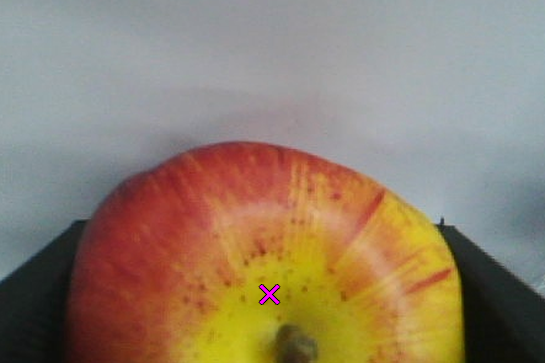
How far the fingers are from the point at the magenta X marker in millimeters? About 26 millimeters straight-line.
